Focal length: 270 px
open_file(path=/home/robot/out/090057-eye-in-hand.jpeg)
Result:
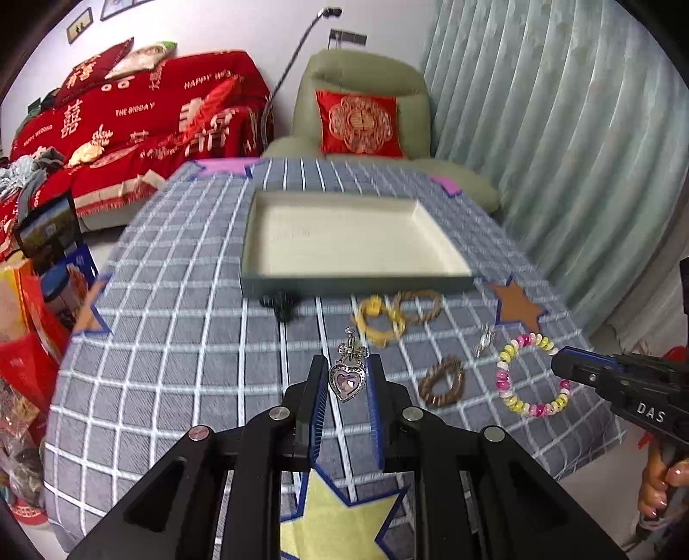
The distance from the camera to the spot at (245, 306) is 26.5 cm.
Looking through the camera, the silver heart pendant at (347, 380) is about 12.3 cm away.
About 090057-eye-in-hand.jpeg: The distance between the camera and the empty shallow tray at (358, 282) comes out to 28.5 cm.
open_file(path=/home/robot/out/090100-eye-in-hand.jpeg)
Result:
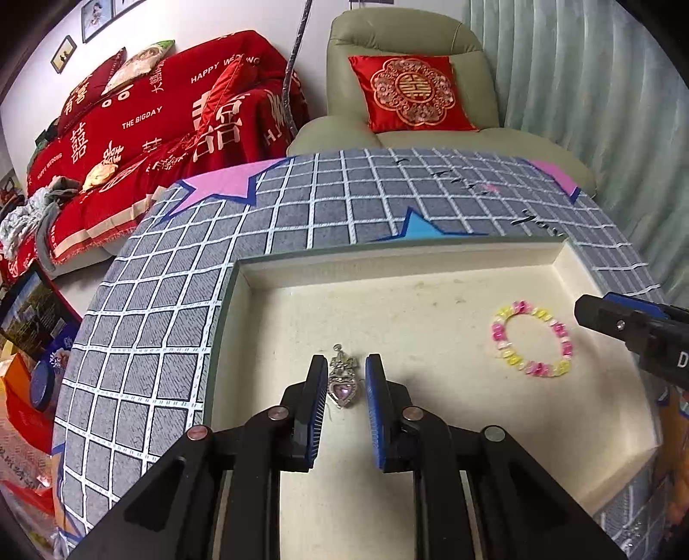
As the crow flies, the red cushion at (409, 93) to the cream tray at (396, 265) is 88.2 cm.
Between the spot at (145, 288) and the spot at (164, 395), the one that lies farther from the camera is the spot at (145, 288).
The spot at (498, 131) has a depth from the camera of 79.5 cm.
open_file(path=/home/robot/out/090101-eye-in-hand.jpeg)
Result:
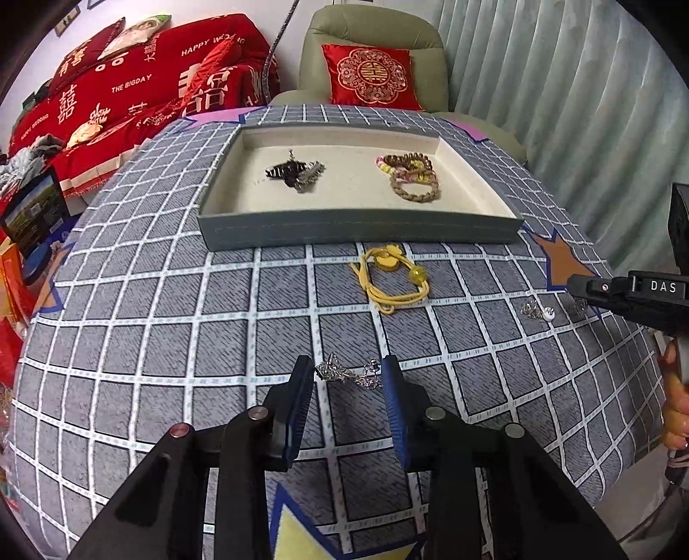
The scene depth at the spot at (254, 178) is 25.3 cm.
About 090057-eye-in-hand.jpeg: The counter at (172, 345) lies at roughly 21.4 cm from the camera.
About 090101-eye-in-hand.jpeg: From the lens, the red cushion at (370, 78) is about 84.1 cm away.
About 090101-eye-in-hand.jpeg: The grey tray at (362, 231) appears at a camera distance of 19.8 cm.
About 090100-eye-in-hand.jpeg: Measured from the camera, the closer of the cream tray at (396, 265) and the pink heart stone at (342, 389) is the pink heart stone.
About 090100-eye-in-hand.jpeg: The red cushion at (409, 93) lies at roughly 71.8 cm from the camera.
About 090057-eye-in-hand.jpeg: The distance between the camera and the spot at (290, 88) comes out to 129.8 cm.
